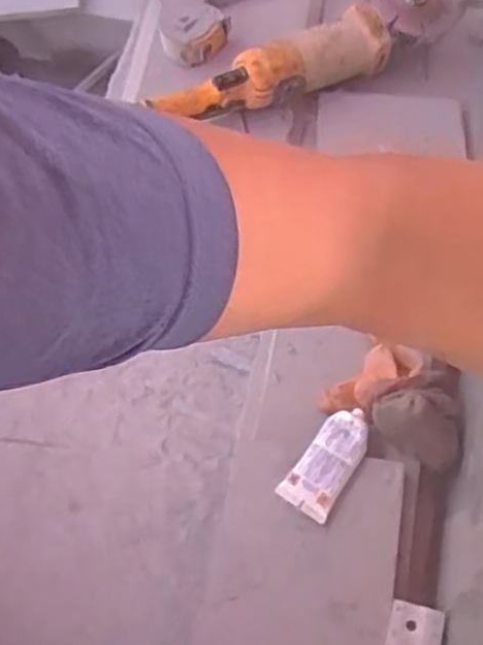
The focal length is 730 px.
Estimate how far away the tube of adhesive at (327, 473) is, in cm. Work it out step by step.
Edges: (362, 412), (296, 508)
Actual size ≈ 9.5 cm
Size in the image = √((362 - 296)² + (508 - 412)²) = 116 px
Distance from the camera = focal length × actual size / size in the image = 730 × 9.5 / 116 = 59.8 cm
